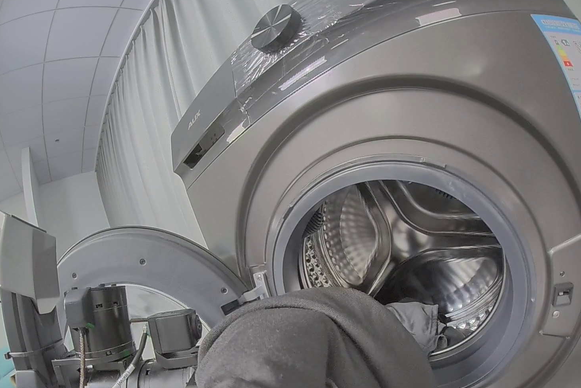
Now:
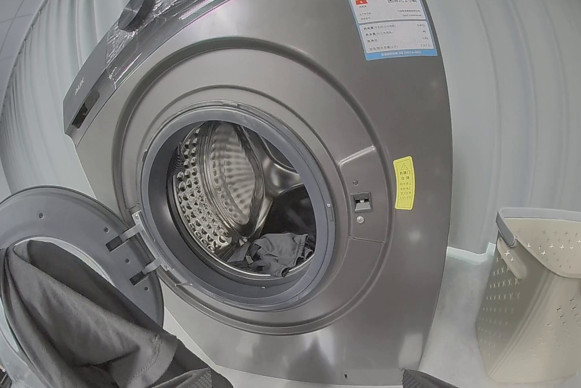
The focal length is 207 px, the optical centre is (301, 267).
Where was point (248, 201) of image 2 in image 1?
[364, 261]
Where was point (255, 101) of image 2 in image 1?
[462, 162]
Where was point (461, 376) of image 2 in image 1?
out of view
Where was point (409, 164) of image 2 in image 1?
out of view
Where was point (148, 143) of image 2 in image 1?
[294, 196]
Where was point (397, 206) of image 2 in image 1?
out of view
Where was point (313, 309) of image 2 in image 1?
out of view
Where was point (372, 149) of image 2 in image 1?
out of view
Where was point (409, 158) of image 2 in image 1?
out of view
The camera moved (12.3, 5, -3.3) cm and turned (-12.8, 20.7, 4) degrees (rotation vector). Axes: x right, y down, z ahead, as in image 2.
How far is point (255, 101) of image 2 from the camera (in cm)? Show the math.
In image 1: (462, 162)
Lens distortion: too large to triangulate
Depth ~ 17.9 cm
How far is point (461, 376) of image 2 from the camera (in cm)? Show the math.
In image 1: out of view, so can't triangulate
Depth ~ 40.5 cm
